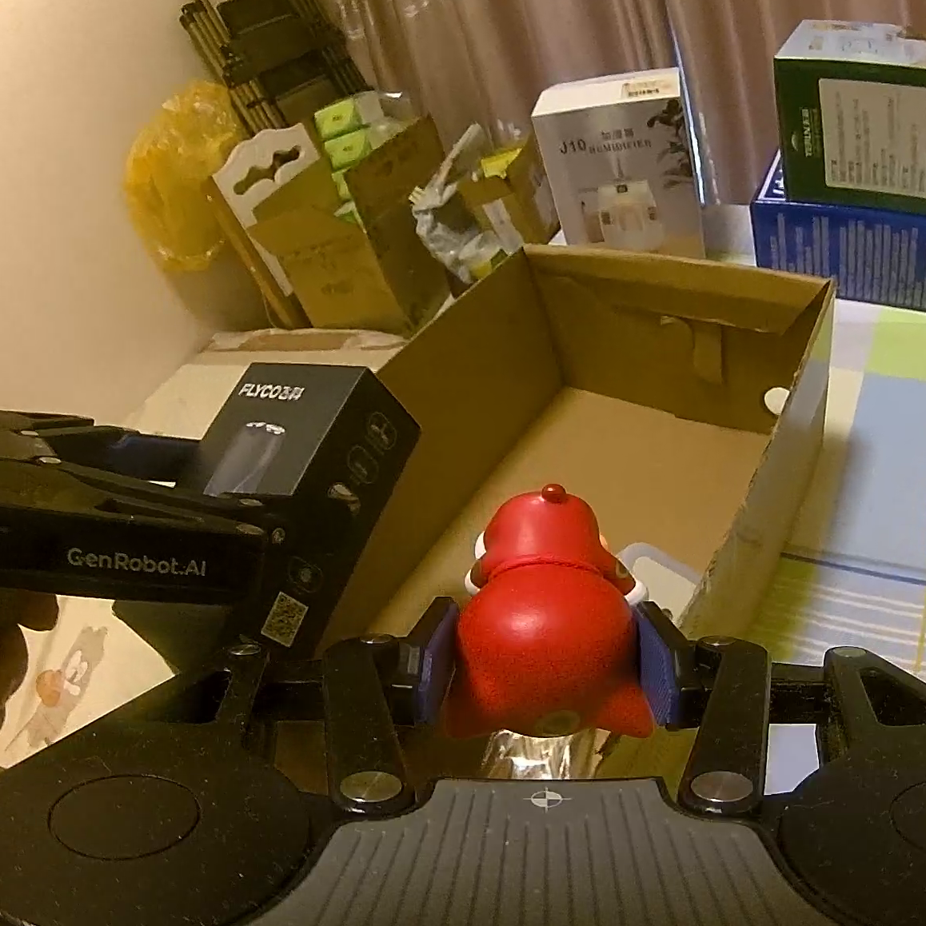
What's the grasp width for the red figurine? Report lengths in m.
0.037 m
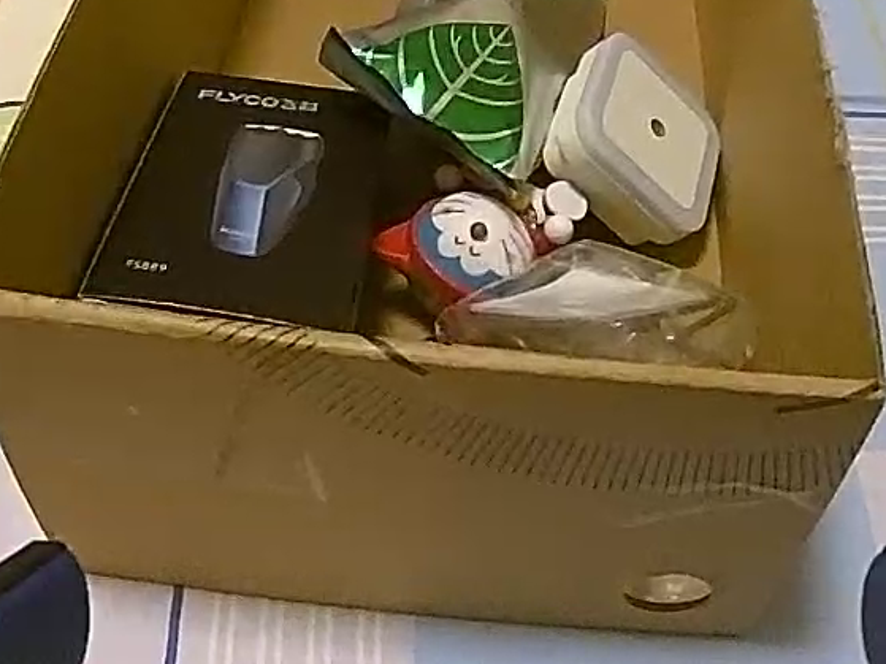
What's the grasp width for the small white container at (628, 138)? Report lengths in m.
0.069 m
